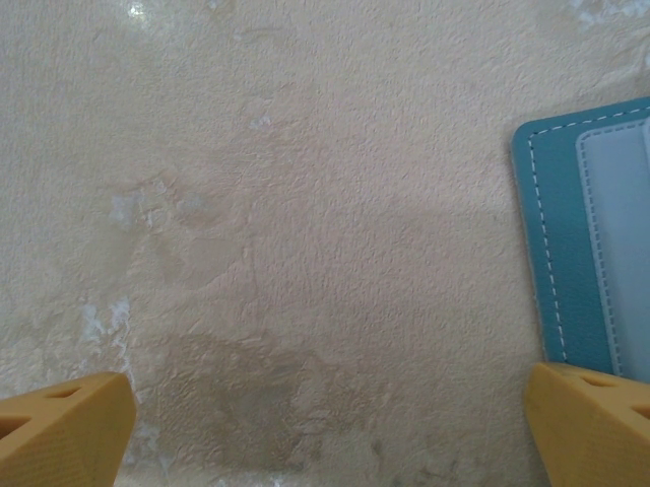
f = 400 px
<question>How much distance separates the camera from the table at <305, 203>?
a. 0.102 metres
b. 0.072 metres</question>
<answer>a</answer>
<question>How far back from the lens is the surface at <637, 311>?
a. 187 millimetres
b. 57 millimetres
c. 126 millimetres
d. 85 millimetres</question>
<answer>d</answer>
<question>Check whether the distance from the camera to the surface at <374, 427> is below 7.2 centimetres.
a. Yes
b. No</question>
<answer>b</answer>
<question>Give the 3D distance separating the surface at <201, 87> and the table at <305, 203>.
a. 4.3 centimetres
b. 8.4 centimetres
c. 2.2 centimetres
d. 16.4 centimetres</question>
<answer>a</answer>
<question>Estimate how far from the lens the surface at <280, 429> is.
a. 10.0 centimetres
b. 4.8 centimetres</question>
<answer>a</answer>
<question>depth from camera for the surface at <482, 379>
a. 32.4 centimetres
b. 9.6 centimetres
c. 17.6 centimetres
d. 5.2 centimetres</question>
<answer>b</answer>
